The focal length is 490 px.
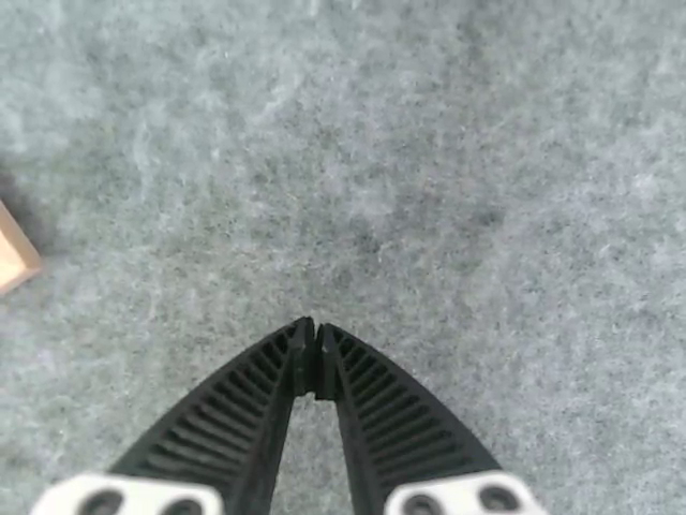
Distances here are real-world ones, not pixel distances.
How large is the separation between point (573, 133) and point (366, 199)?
6.9cm

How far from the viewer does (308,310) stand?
0.474 feet

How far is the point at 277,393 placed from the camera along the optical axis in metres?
0.103

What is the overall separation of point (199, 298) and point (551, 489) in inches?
4.94

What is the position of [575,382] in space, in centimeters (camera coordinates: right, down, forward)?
(7.5, 4.1, 15.5)

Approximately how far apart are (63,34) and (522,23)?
0.133 metres

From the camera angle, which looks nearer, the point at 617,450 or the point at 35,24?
the point at 35,24

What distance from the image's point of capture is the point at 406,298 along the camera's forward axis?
148 mm

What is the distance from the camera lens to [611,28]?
0.502ft

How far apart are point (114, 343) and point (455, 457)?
0.100 meters

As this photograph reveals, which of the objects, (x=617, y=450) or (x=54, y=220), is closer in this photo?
(x=54, y=220)

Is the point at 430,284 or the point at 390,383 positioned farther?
the point at 430,284

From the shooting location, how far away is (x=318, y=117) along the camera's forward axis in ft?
0.468

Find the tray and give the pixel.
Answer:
[14, 259]

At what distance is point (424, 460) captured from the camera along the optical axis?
8.5 cm

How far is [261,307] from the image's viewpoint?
0.468 feet

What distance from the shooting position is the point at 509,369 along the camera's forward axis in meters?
0.153

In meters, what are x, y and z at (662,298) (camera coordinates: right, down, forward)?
(0.105, 0.015, 0.158)
